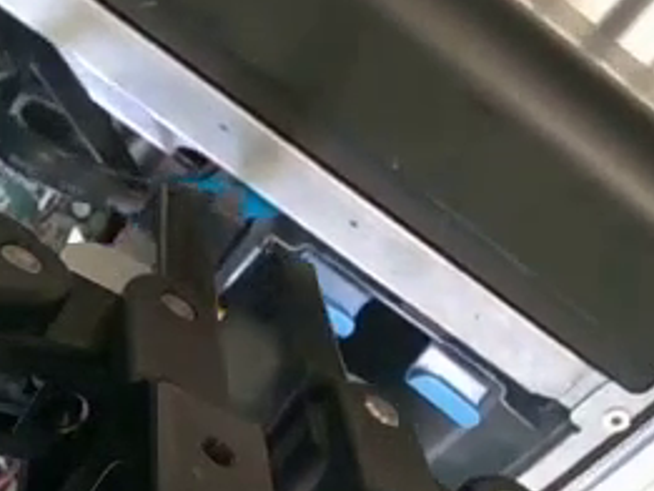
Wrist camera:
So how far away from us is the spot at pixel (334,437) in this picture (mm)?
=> 124
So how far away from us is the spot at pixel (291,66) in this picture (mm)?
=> 164
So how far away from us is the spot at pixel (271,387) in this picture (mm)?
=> 142
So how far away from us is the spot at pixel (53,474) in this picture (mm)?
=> 112
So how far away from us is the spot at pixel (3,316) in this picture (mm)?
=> 107
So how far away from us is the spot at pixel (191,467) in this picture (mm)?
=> 90
